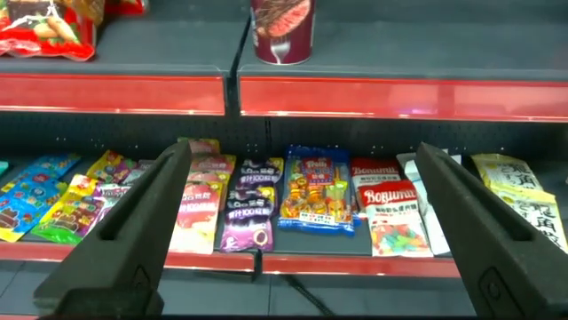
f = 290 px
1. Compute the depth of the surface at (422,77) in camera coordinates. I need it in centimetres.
~28.8 centimetres
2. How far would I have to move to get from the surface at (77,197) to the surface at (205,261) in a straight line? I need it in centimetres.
~36.5 centimetres
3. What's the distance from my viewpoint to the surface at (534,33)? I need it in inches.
~14.2 inches
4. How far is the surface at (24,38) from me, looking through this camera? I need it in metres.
~0.327 metres
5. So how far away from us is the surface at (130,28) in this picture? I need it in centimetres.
~38.9 centimetres
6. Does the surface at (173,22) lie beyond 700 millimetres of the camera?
no
